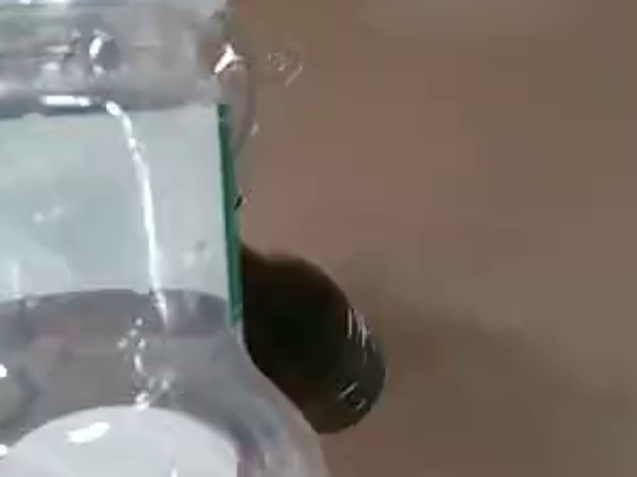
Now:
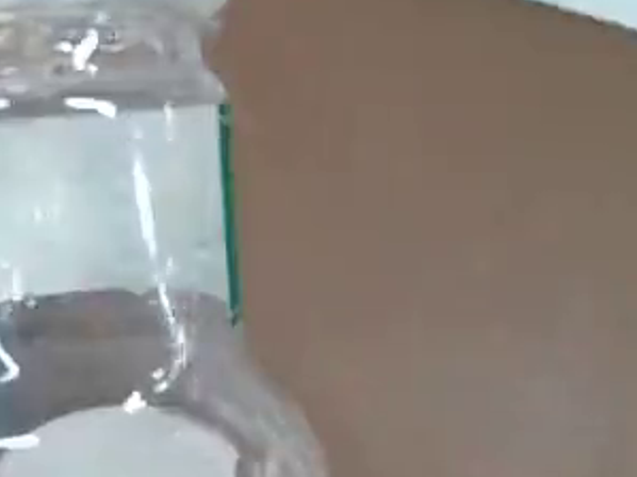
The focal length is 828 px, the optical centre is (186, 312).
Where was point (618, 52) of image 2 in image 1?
out of view
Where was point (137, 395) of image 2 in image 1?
moved
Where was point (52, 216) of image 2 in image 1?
moved
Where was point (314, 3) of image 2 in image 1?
out of view
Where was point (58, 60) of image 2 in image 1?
moved
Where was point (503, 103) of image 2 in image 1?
out of view
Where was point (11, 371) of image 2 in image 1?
moved
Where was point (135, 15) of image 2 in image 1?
moved
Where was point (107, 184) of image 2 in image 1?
moved
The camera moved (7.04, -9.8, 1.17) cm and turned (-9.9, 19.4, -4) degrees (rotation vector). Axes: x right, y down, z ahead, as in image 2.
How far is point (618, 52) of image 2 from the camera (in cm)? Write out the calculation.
Same point in image 1: out of view, so can't triangulate
Depth ≈ 59.9 cm
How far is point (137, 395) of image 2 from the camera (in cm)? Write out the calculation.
Same point in image 1: it moved, so can't triangulate
Depth ≈ 11.0 cm
